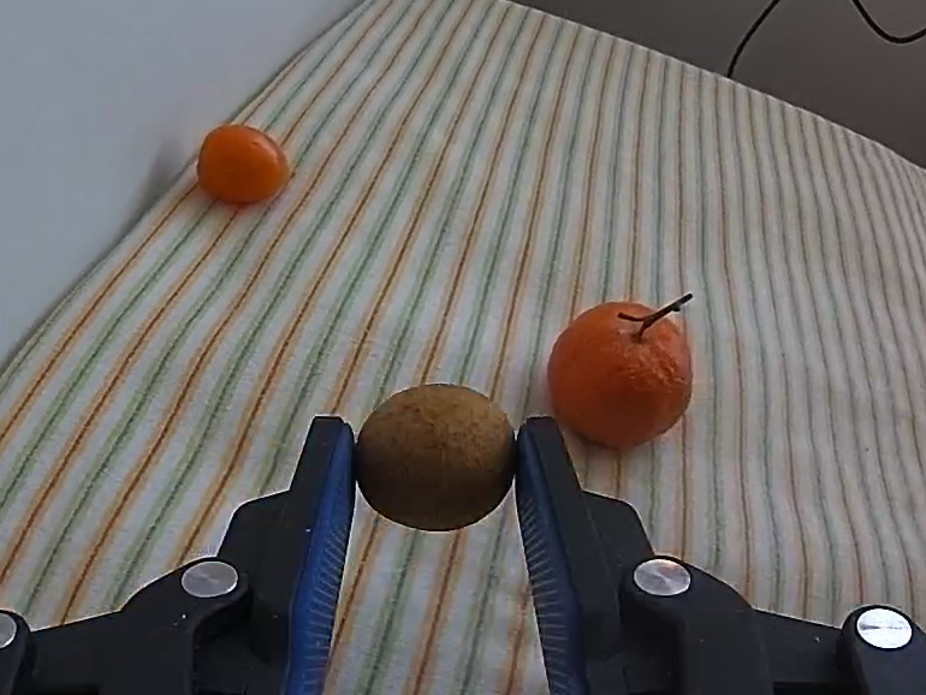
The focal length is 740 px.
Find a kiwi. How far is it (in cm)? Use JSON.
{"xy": [434, 453], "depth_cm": 10.4}
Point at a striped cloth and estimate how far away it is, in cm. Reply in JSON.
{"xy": [812, 220], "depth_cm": 28.1}
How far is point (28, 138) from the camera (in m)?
0.153
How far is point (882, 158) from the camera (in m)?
0.330
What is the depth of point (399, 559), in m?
0.152
